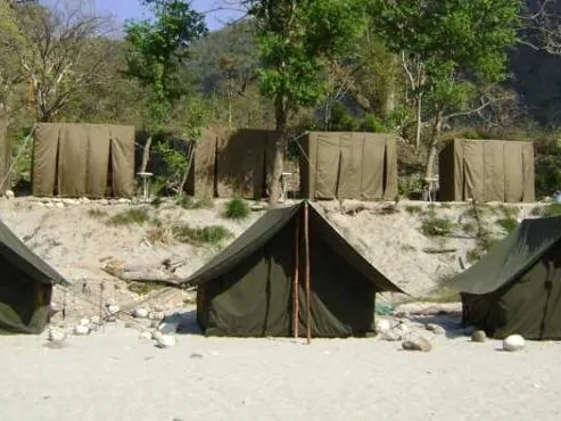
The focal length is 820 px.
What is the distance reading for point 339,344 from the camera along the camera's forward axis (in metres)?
14.2

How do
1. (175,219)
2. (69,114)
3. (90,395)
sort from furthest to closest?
(69,114) > (175,219) > (90,395)

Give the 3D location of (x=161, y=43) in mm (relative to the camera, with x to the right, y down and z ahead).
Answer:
(-3857, -5381, 26586)

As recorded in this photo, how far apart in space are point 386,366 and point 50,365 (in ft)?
15.8

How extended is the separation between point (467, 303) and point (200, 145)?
38.4 ft

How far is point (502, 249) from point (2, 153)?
1538 centimetres

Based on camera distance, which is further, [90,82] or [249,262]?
[90,82]

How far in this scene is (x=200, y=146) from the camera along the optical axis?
2552 centimetres

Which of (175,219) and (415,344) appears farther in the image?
(175,219)

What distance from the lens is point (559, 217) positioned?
1540 centimetres

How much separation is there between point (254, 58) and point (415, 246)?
22974mm

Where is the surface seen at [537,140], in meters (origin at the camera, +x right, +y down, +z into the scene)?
(11.05, -3.01, 35.35)

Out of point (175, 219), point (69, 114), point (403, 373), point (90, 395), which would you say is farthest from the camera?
point (69, 114)

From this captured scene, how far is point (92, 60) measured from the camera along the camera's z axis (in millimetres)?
35736

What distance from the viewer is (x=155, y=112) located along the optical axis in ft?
87.4

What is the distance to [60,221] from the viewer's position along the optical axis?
23.1 m

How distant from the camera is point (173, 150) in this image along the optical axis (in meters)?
26.6

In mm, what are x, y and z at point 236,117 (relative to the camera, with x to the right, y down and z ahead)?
(-2072, -4330, 38442)

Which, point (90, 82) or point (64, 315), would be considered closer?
point (64, 315)

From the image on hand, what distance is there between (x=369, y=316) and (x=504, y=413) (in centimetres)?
595

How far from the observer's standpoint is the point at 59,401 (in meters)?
9.30

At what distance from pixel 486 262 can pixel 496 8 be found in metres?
13.3

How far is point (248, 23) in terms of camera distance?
27690 mm
